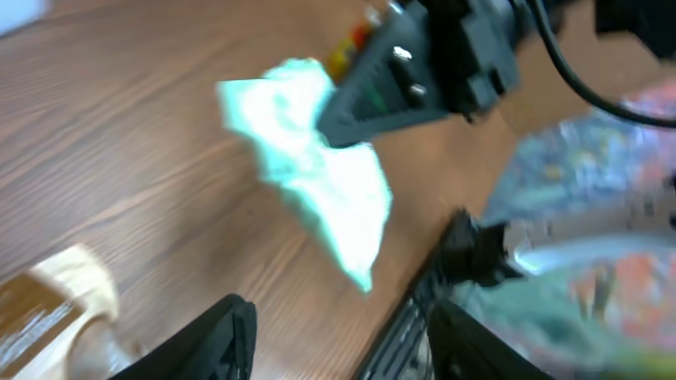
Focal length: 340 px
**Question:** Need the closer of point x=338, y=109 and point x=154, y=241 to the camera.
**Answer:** point x=338, y=109

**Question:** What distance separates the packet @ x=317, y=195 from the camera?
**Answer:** 16.7cm

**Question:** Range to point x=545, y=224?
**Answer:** 44.4cm

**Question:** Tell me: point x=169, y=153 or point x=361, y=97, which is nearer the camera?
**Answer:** point x=361, y=97

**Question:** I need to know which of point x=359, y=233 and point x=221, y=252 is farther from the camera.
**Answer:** point x=221, y=252

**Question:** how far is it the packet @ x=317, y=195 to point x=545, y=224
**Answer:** 39.6cm

